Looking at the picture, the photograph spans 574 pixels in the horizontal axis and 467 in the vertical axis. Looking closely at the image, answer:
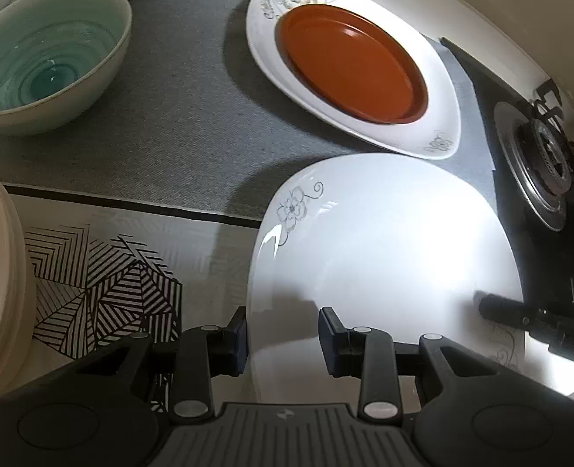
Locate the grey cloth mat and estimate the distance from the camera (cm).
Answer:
(175, 118), 19.7 cm

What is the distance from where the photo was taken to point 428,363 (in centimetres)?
8.0

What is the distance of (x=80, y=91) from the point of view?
5.27 inches

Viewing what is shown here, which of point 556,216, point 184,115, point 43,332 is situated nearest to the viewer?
point 43,332

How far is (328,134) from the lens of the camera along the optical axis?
0.238 meters

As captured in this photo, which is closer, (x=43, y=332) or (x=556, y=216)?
(x=43, y=332)

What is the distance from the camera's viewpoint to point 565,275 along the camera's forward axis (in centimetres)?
29.8

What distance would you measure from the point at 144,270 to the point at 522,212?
38.1 centimetres

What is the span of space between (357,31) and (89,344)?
353 mm

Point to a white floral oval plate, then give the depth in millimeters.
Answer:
[436, 128], 264 millimeters

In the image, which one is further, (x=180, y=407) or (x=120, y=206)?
(x=120, y=206)

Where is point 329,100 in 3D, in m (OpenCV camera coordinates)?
(0.032, -0.102, 0.233)

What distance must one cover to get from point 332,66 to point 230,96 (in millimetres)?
100

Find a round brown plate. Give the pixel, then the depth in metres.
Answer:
(351, 64), 0.264 metres

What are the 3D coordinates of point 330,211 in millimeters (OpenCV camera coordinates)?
(24, -12, 176)

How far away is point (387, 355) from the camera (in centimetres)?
8.4

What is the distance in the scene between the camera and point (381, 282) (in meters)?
0.192

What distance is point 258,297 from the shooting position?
0.469 ft

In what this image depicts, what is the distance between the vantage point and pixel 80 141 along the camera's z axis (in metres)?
0.169

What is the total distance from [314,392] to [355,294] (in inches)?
2.49

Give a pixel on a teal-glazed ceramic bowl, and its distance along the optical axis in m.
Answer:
(42, 58), 0.151 m
